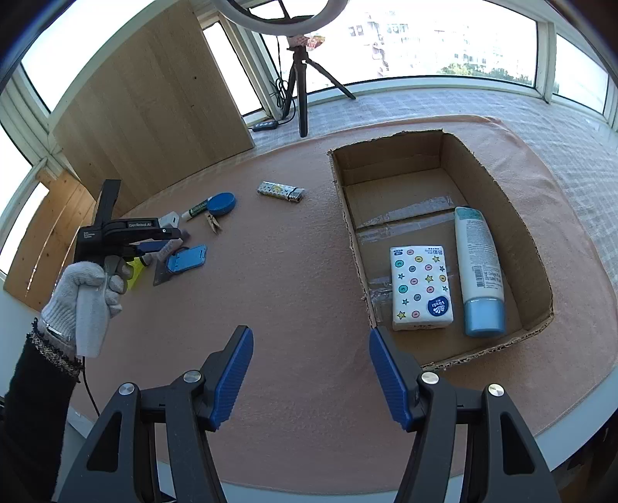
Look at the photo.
closer one (the spot at (323, 192), the spot at (392, 138)) ... The spot at (392, 138)
closer one (the spot at (329, 108), the spot at (313, 346)) ... The spot at (313, 346)
closer one (the spot at (174, 211), the spot at (361, 418)) ... The spot at (361, 418)
